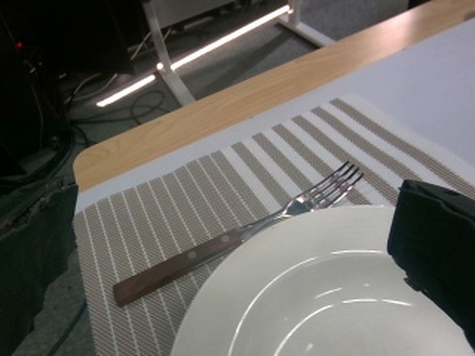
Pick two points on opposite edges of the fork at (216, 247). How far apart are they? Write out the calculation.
Physical size ~ 21.2 cm
Edge pixels: (116, 301), (360, 172)
Size in the image = sqrt((360 - 116)**2 + (301 - 172)**2) = 276 px
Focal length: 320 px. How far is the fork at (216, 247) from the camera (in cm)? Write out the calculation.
Distance = focal length * physical size / size in the image = 320 * 21.2 / 276 = 24.6 cm
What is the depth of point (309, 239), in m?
0.198
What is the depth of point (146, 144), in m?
0.377
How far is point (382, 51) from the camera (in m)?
0.396
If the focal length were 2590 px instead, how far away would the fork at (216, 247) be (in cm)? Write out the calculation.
Distance = focal length * physical size / size in the image = 2590 * 21.2 / 276 = 198.9 cm
